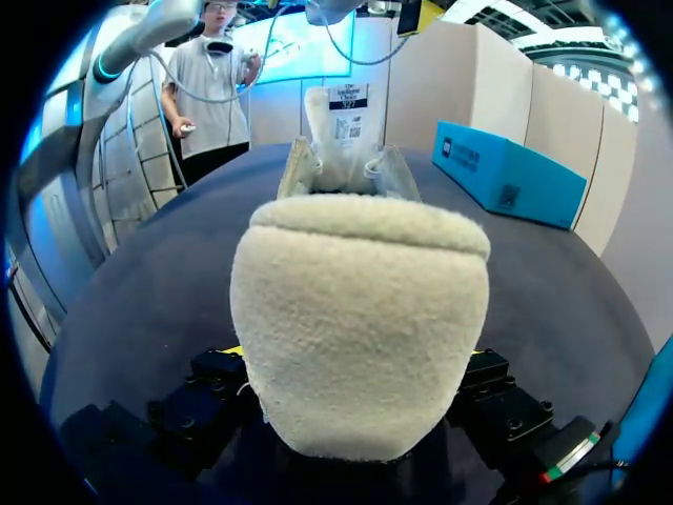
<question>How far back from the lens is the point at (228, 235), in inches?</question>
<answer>Approximately 9.6 in.</answer>
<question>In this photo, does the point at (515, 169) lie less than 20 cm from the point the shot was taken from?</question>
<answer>No</answer>
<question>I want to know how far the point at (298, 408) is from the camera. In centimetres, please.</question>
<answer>I'd estimate 5.2 cm.</answer>
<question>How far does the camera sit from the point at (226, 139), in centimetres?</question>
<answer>Around 84.6 cm.</answer>
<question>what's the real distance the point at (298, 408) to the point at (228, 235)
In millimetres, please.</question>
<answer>They're about 247 mm apart.</answer>
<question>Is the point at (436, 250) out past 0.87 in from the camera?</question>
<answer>Yes</answer>
